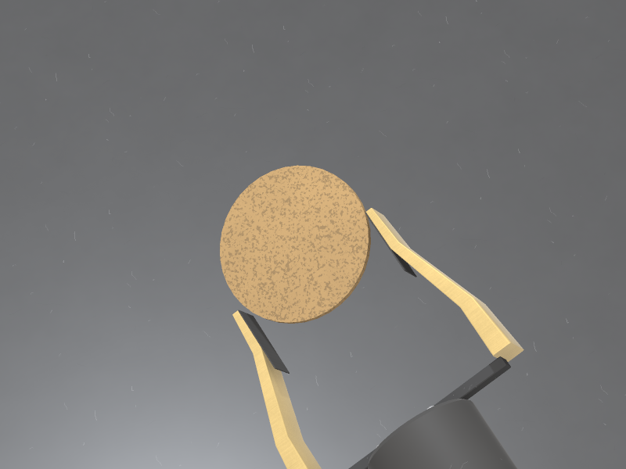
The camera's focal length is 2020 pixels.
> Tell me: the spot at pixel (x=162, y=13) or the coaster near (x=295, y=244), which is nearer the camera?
The coaster near (x=295, y=244).
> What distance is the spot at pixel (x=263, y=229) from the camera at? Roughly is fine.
About 1.2 m.
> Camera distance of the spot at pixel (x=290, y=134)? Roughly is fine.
About 2.2 m.
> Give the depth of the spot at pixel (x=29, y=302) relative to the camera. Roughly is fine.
About 2.0 m.
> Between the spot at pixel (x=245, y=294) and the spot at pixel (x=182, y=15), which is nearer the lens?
The spot at pixel (x=245, y=294).
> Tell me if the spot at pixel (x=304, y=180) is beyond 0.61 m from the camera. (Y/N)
Y.
